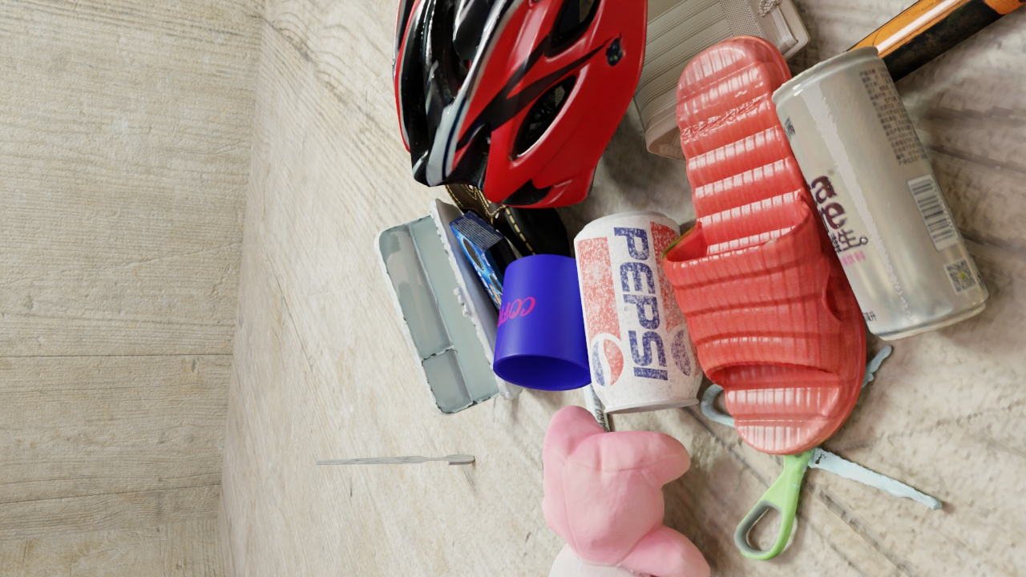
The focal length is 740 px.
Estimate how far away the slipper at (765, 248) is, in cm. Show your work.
Edge pixels: (696, 55), (812, 448)
Physical size across the view ≈ 23.7 cm
Size in pixels = √((812 - 696)² + (448 - 55)²) = 410 px
Distance from the camera = focal length · physical size / size in pixels = 740 · 23.7 / 410 = 42.8 cm
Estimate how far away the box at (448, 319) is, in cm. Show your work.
Edge pixels: (435, 199), (506, 397)
Physical size across the view ≈ 20.7 cm
Size in pixels = √((506 - 435)² + (397 - 199)²) = 210 px
Distance from the camera = focal length · physical size / size in pixels = 740 · 20.7 / 210 = 72.9 cm
